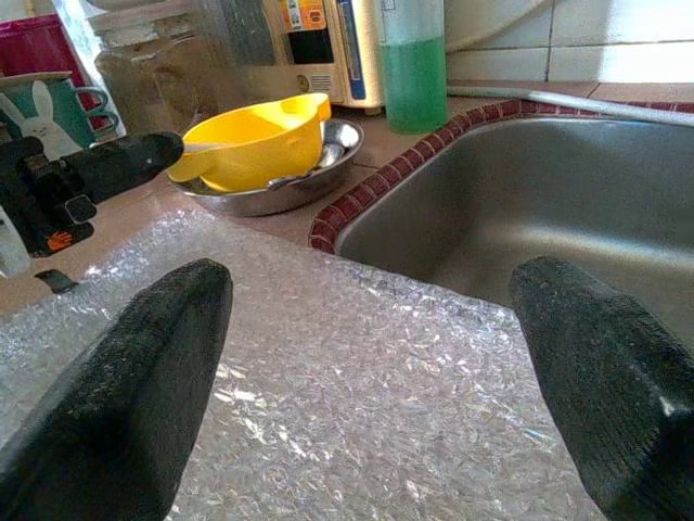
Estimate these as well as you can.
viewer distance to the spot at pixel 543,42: 0.48 m
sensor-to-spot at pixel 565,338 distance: 0.08 m
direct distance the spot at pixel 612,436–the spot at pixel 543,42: 0.52 m
